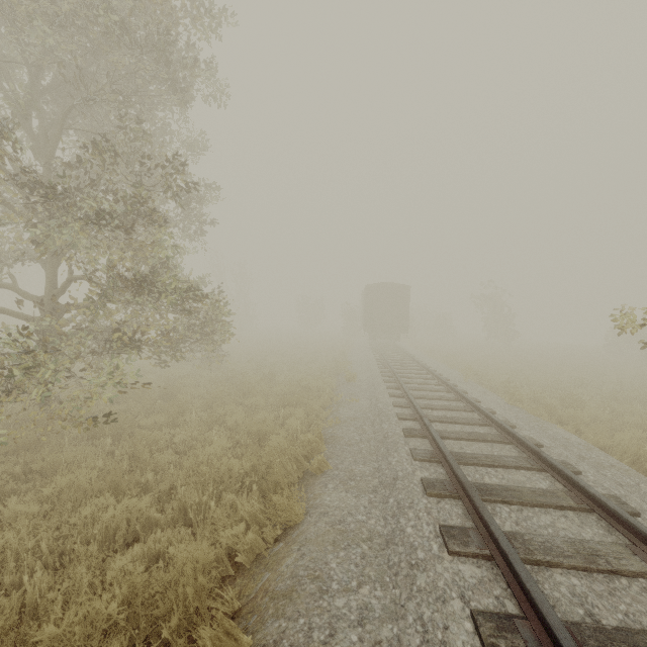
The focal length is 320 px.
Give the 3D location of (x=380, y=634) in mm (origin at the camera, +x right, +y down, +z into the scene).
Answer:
(440, 2395, 2492)

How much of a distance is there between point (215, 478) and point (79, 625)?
2.34 m

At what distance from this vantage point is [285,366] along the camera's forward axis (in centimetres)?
1559

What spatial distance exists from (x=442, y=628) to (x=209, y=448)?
437 centimetres

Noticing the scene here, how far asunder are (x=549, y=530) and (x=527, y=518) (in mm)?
236

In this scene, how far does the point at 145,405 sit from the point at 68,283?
136 inches

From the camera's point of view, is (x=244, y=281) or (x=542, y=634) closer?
(x=542, y=634)

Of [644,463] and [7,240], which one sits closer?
[644,463]

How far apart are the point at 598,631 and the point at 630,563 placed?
1115 mm

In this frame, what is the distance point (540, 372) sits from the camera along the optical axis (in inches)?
637

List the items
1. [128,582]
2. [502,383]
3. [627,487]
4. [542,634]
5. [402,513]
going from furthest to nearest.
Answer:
[502,383] > [627,487] > [402,513] > [128,582] > [542,634]

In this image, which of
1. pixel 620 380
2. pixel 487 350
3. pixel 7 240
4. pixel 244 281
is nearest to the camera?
pixel 7 240

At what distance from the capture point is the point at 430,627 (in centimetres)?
245

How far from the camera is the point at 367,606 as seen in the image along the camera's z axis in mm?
2730

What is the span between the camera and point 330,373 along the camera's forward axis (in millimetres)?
14922

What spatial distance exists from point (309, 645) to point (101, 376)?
5235mm

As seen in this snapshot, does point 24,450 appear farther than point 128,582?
Yes

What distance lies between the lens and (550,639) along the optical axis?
7.39 feet

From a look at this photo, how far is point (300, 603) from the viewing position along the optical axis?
2.77 meters

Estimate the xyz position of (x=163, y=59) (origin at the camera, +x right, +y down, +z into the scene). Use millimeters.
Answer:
(-3674, -6062, 7418)

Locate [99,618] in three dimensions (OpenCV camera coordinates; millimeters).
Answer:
(-1805, 2375, 2607)

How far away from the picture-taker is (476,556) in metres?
3.11

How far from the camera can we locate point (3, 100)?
690 centimetres
